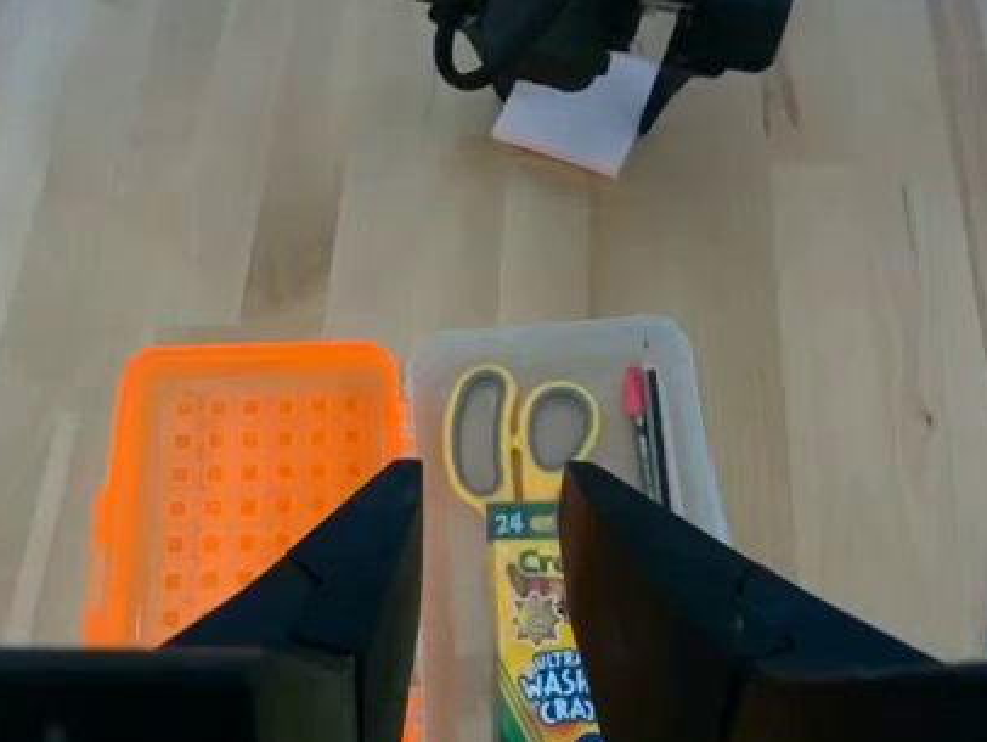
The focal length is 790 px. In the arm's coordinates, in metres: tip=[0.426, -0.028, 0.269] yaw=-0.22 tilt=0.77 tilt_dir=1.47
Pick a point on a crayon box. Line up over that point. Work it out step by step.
Crayon box: at (545, 648)
Going straight down, the gripper lands at: (515, 642)
Error right in the image ~ 0.012 m
Error up in the image ~ -0.002 m
Image right, in the arm's axes = (cos(yaw), sin(yaw)) = (cos(-0.22), sin(-0.22)) = (0.976, -0.218)
Image up, in the arm's axes = (-sin(yaw), cos(yaw)) = (0.218, 0.976)
Move = error right * image right + error up * image up = 0.012 * (0.976, -0.218) + (-0.002) * (0.218, 0.976) = (0.011, -0.005) m
Goal = tip + move = (0.426, -0.028) + (0.011, -0.005) = (0.437, -0.033) m
Length of the move = sqrt(0.011**2 + (-0.005)**2) = 0.012 m
Already lined up (within 0.02 m)? 0.012 < 0.02, so yes
